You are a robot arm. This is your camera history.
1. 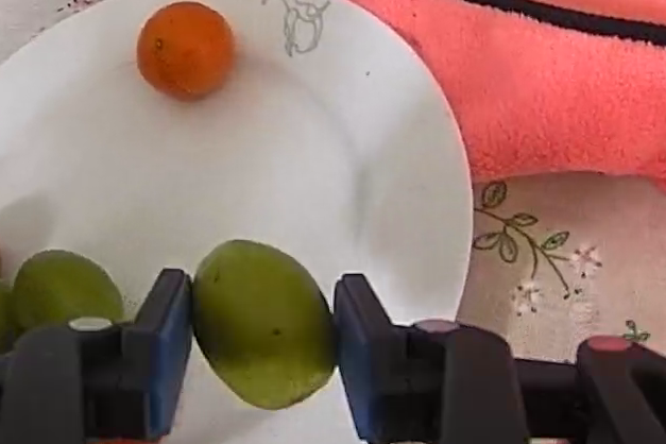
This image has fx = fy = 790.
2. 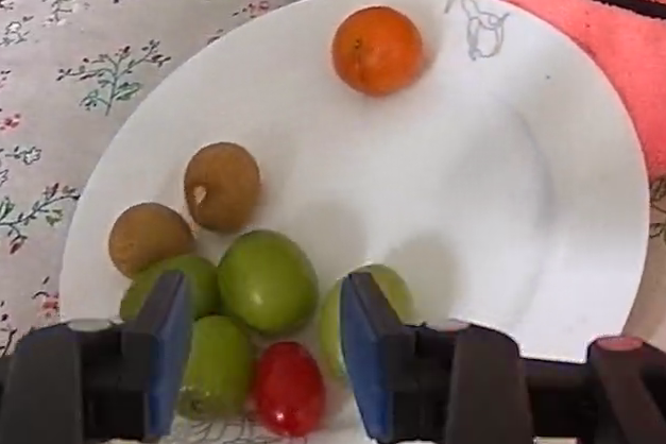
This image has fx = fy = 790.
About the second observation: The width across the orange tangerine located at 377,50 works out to 3.4cm.
